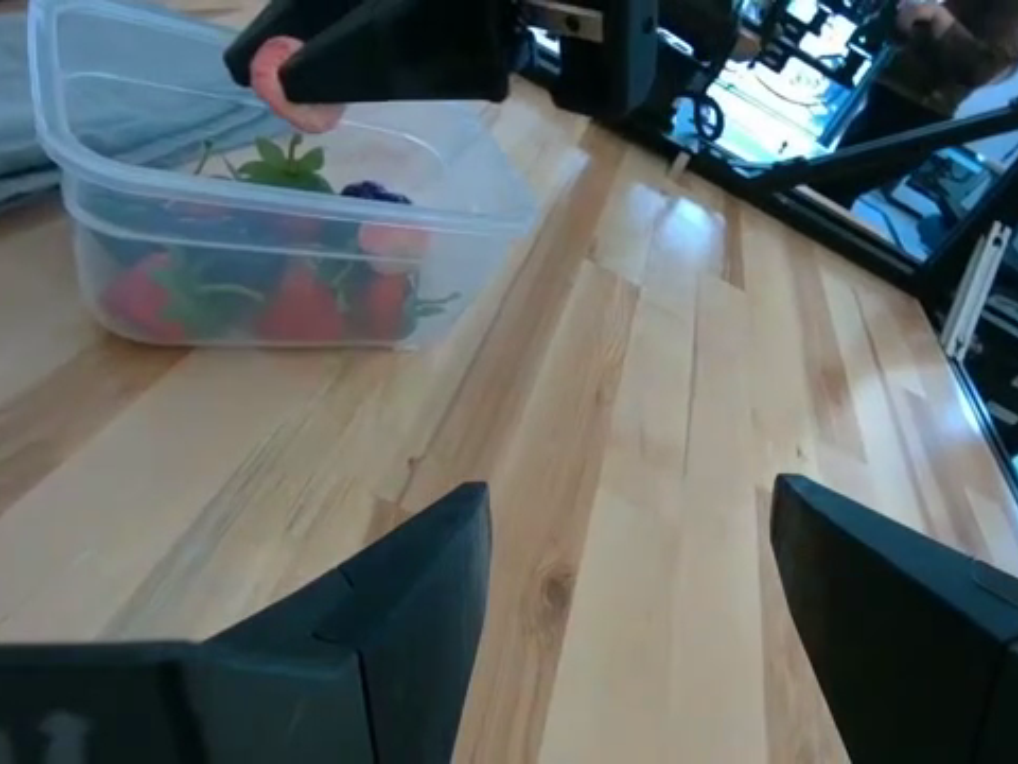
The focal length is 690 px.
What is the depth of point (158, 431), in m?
0.237
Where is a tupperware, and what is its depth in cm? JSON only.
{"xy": [261, 234], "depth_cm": 22.7}
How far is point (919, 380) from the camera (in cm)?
58.6
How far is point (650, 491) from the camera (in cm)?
33.0
